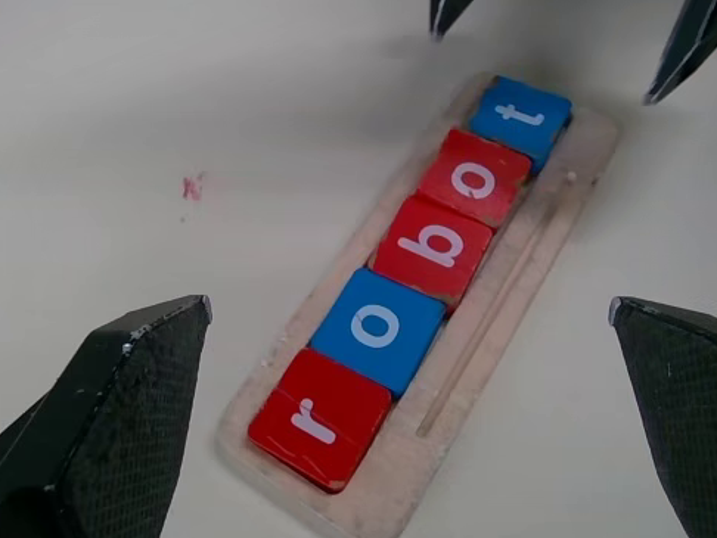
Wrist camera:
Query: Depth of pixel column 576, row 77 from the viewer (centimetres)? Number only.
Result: 24
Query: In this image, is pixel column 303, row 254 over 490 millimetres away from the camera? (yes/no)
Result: No.
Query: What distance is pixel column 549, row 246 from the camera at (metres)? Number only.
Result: 0.20
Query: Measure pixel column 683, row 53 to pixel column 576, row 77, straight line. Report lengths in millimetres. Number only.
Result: 77
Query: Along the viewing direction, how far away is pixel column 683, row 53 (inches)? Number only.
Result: 6
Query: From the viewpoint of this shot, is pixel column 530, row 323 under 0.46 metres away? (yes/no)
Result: Yes.
